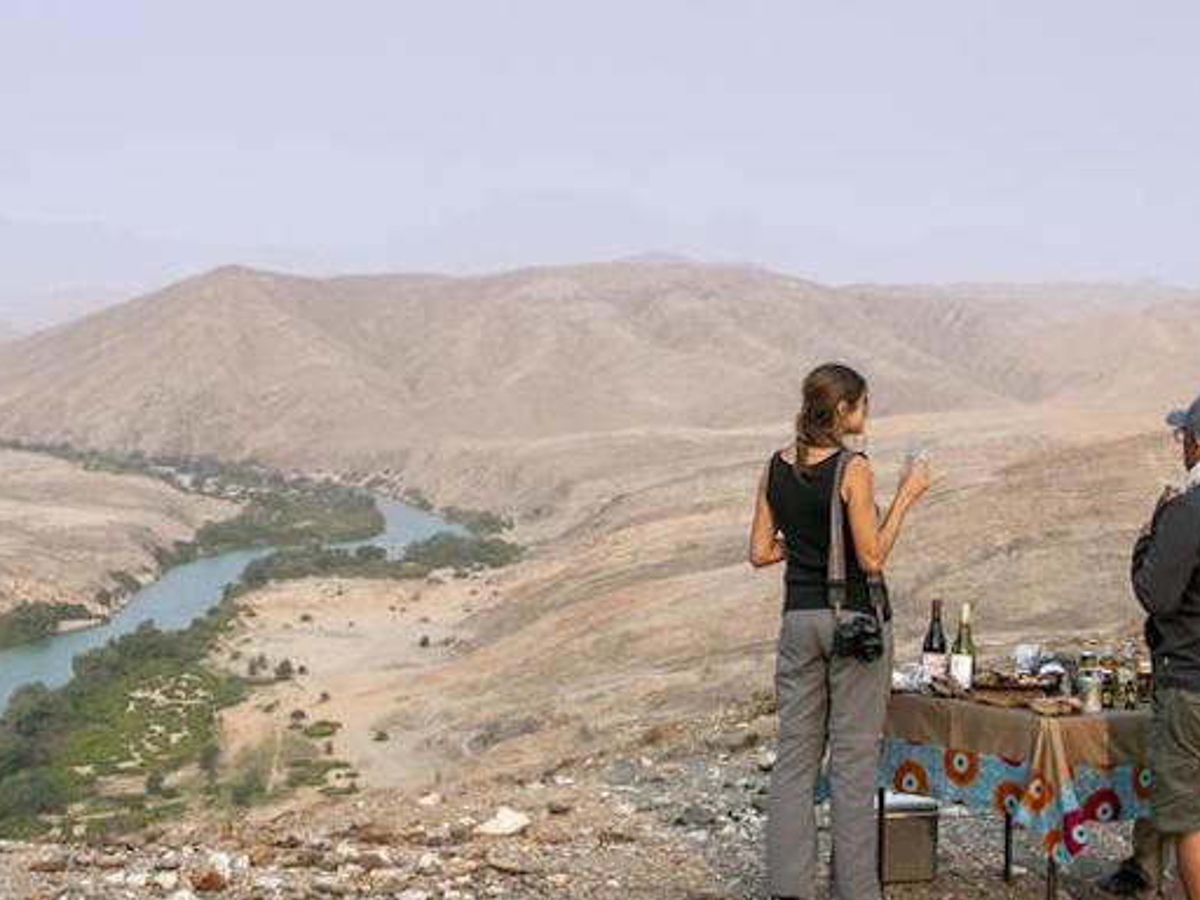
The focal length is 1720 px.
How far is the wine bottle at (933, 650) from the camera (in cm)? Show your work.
Endpoints: (937, 598), (932, 691)
True size ≈ 33.3 cm
Apparent size = √((937 − 932)² + (691 − 598)²) = 93 px
Distance from the camera = focal length × true size ÷ apparent size = 1720 × 33.3 ÷ 93 = 615.9 cm
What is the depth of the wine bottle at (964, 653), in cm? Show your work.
Endpoints: (967, 601), (963, 693)
True size ≈ 31.1 cm
Apparent size = √((967 − 963)² + (693 − 601)²) = 92 px
Distance from the camera = focal length × true size ÷ apparent size = 1720 × 31.1 ÷ 92 = 581.4 cm
